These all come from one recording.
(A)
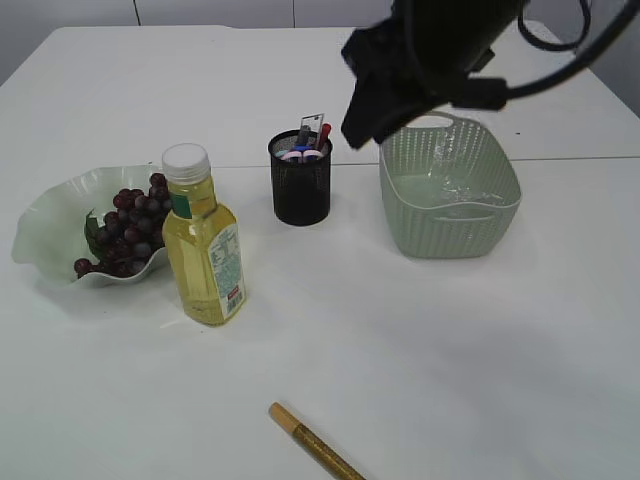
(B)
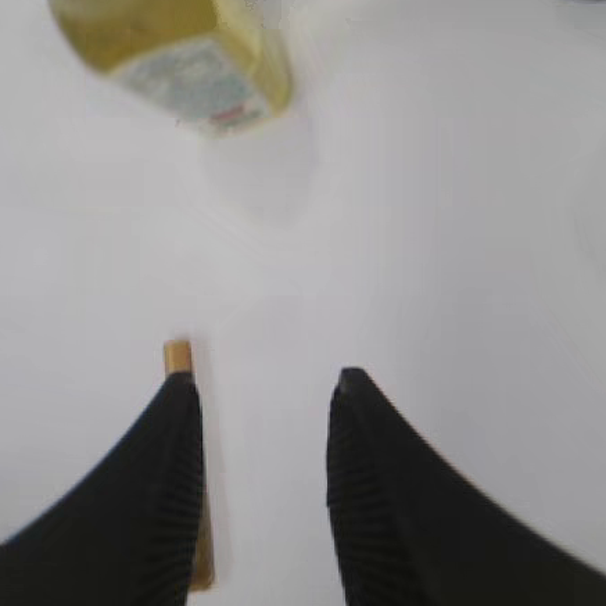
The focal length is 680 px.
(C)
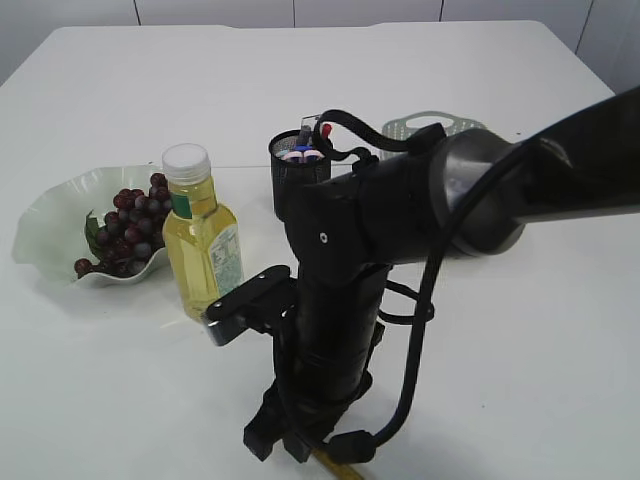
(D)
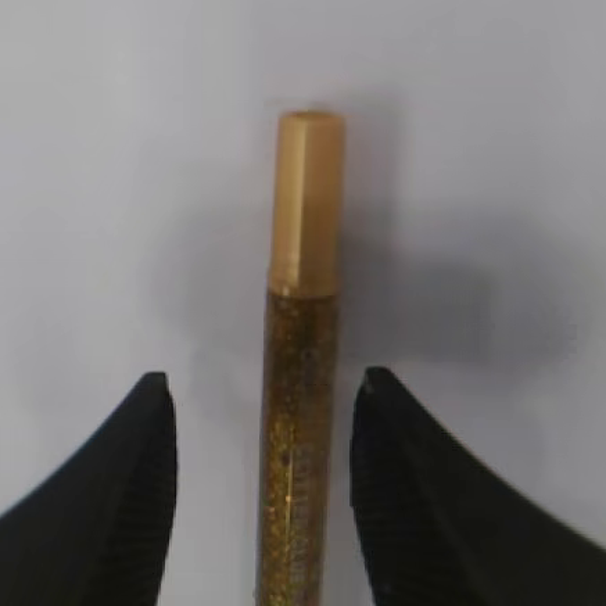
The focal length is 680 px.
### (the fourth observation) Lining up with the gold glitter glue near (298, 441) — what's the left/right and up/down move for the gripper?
8mm to the right; 16mm down

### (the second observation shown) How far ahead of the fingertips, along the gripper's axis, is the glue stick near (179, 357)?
roughly 199mm

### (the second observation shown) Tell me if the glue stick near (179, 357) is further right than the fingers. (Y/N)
N

